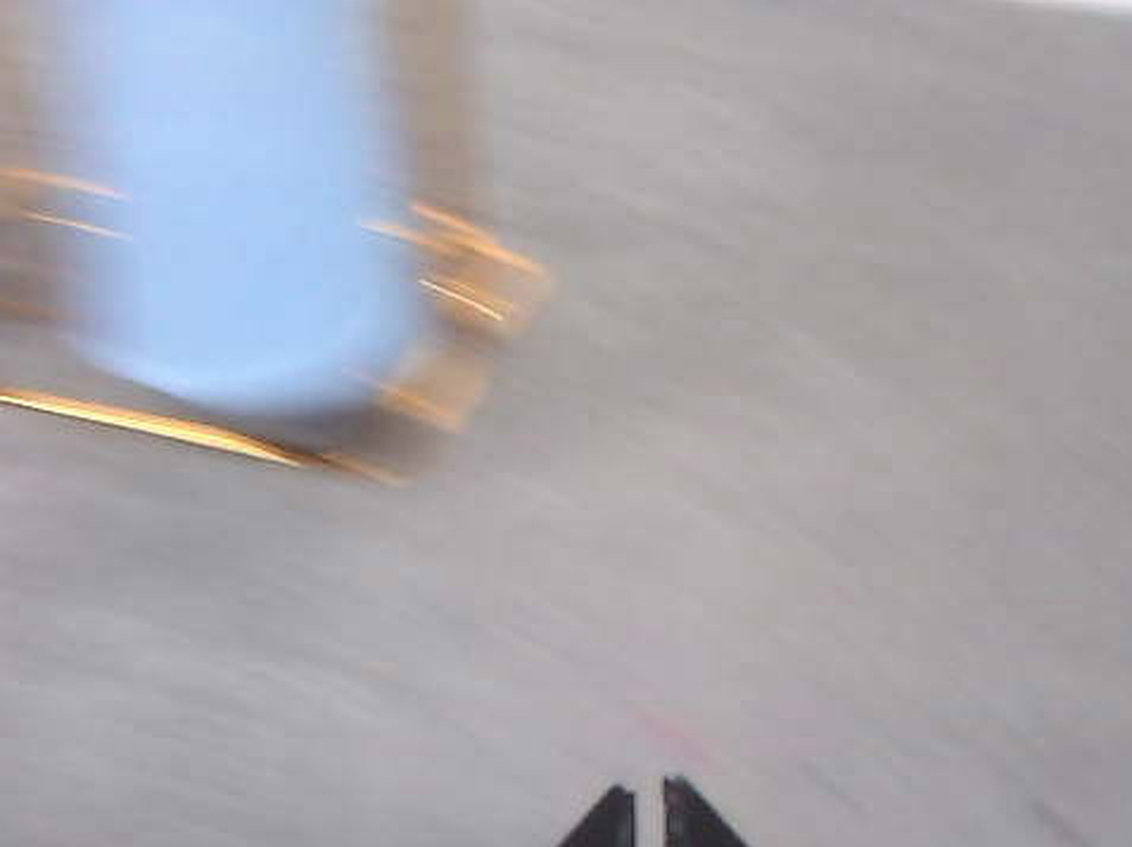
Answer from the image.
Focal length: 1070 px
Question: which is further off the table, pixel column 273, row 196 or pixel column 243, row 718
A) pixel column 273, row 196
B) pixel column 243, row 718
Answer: A

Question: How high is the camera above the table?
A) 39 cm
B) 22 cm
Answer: B

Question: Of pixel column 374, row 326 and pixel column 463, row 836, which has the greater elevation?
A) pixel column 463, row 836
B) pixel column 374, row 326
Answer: B

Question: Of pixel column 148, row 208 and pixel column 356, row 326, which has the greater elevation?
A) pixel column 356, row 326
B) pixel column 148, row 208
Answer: B

